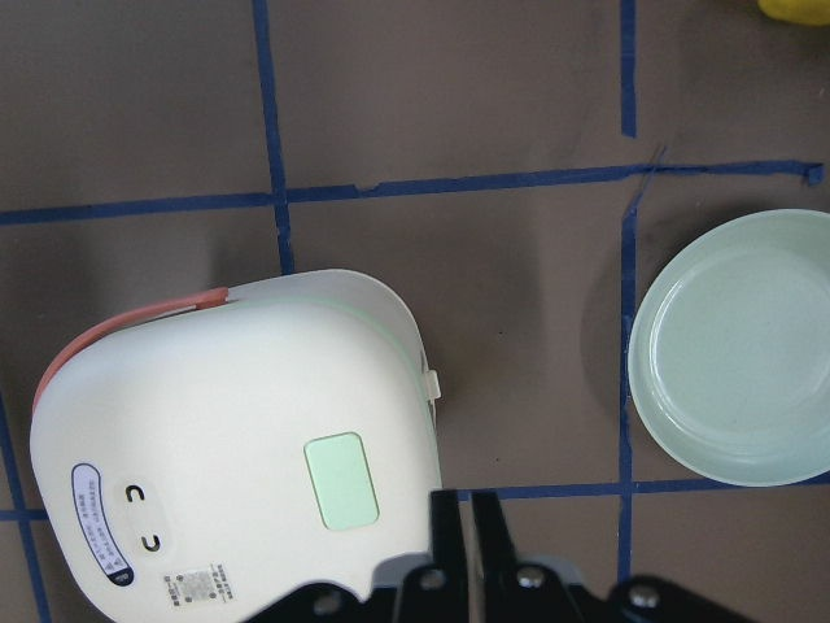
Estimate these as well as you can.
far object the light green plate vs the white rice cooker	the light green plate
